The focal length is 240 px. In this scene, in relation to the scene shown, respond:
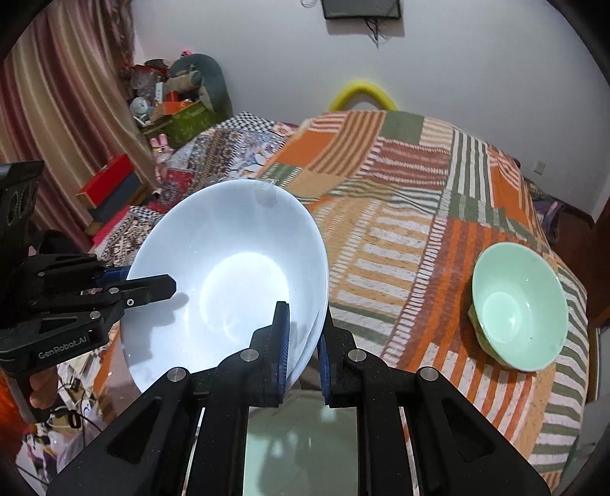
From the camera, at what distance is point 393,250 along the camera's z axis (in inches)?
10.88

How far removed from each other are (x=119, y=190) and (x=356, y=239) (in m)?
1.008

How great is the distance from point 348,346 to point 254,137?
0.845 meters

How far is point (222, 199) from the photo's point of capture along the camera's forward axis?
0.149 meters

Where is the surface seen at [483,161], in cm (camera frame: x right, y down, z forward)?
(44.6, -22.1, 40.6)

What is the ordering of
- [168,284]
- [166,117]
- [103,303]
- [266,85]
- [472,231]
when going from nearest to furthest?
1. [103,303]
2. [168,284]
3. [472,231]
4. [166,117]
5. [266,85]

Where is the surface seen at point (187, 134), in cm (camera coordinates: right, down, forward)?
(-69.4, -74.6, 122.4)

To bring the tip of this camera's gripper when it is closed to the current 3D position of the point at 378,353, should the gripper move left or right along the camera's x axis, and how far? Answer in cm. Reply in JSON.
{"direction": "right", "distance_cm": 7.4}

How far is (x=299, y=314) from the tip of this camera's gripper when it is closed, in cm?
0.2

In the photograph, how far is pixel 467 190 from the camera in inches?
13.75

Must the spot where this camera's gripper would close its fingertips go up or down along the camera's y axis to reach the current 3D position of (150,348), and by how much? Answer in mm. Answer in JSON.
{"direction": "down", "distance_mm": 29}

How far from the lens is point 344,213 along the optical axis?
33.7cm

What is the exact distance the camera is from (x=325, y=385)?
0.070 m

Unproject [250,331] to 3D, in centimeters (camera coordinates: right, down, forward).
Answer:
(-3.1, 5.0, 14.3)

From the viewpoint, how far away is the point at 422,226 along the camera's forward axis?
278 mm

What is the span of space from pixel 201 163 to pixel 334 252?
73.1cm

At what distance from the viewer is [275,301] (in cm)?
14.3

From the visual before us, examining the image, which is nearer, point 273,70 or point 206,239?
point 206,239

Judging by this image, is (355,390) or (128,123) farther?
(128,123)

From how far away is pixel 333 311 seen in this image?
0.827 feet

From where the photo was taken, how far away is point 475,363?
0.546 feet

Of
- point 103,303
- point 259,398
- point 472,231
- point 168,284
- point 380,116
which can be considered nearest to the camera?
point 259,398

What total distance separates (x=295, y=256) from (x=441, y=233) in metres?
0.226

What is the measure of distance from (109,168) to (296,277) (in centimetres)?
104.3

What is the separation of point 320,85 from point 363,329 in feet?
4.637

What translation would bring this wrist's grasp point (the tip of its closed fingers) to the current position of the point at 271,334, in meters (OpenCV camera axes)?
(-0.012, -0.004, -0.039)
